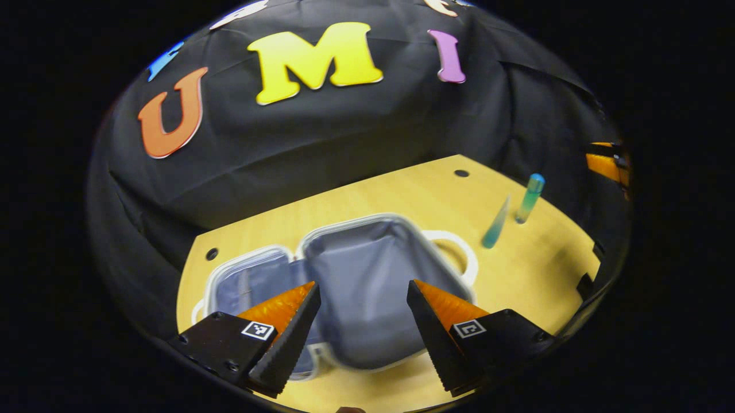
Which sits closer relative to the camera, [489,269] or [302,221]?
[489,269]

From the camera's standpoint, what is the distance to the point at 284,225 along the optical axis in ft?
1.443

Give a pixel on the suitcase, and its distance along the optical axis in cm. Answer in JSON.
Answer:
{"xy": [367, 275], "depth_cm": 28.1}

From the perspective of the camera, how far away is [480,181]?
0.491m

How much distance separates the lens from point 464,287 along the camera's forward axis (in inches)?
7.10

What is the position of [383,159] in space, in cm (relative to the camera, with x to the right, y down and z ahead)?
(5.4, -17.5, 55.2)

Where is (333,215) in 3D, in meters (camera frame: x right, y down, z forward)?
(-0.084, 0.019, 0.451)

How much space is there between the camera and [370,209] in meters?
0.452

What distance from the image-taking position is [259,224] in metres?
0.457

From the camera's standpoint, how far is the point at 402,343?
174 mm

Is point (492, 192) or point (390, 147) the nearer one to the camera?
point (492, 192)

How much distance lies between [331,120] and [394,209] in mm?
314

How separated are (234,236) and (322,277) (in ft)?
1.128

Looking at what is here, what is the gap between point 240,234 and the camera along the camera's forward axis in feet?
1.409

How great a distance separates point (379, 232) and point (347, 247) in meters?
0.069

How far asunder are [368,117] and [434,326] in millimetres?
526

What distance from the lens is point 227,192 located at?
0.418m
